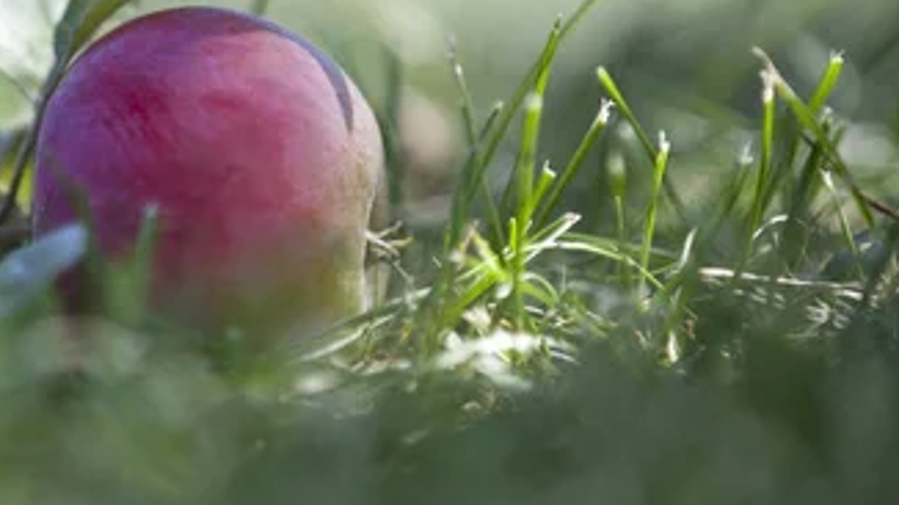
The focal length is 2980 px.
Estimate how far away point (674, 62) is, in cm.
83.4
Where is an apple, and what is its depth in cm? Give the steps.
Position in the image: (216, 169)
Opposite edges: (67, 73), (365, 280)
Size in the image = √((365 − 67)² + (280 − 73)²) = 363 px
Actual size ≈ 6.8 cm
Depth = focal length × actual size ÷ size in the image = 2980 × 6.8 ÷ 363 = 55.8 cm
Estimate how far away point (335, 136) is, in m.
0.56
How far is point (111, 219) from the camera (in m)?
0.55
